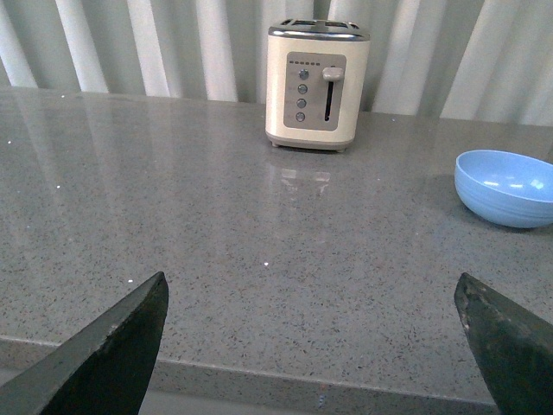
* **nearer the camera, the spot at (x=400, y=252) or the spot at (x=212, y=402):** spot at (x=212, y=402)
* **far object the spot at (x=47, y=28) vs the spot at (x=544, y=211):** spot at (x=47, y=28)
* **the spot at (x=213, y=382) distance from the spot at (x=400, y=252) (centimetres):** 22
* **Distance (the spot at (x=222, y=92), the spot at (x=544, y=211)) (centimetres):** 67
